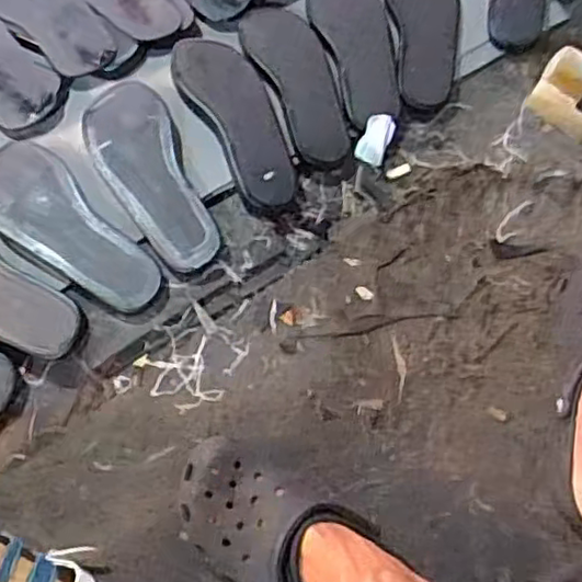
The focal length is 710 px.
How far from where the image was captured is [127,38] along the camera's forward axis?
0.784 metres

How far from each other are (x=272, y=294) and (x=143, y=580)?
29.3cm

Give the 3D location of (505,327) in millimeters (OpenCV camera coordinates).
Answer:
(220, 37, 742)

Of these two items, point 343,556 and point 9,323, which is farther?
point 9,323

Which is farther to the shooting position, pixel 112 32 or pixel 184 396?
pixel 112 32

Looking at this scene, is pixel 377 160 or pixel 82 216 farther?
pixel 377 160

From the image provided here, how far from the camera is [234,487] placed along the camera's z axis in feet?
2.047

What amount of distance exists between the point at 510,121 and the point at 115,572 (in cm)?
65.1

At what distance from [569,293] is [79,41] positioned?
1.955 ft

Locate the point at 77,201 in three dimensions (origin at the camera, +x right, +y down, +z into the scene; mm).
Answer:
(-214, -90, 699)

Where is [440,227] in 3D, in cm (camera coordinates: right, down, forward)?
(16.1, -6.9, 77.7)

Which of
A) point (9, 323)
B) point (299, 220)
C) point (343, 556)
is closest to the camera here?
point (343, 556)

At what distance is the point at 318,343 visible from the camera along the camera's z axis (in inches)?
28.04

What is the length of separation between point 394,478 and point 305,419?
101mm

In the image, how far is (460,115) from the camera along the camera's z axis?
84.6 cm

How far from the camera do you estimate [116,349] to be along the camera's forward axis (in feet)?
2.259

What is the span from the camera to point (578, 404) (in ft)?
2.133

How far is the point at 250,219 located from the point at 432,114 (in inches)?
10.49

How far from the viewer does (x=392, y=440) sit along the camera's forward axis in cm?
70.0

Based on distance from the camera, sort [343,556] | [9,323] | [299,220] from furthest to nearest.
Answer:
[299,220], [9,323], [343,556]

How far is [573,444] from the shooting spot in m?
0.650

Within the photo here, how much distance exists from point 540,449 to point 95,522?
427mm

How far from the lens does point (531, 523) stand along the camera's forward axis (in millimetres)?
681
